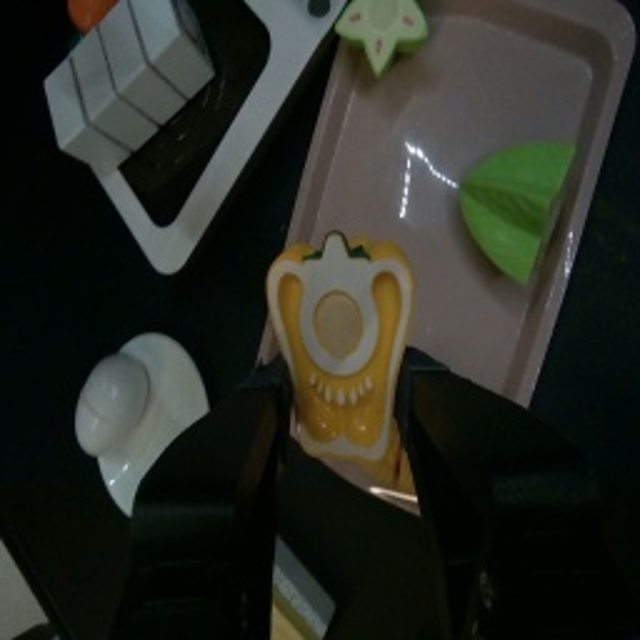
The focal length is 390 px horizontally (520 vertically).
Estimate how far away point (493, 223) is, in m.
0.20
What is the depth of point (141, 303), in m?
0.31
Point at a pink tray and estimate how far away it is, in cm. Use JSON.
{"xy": [391, 156], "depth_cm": 23.9}
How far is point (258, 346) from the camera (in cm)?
27.2
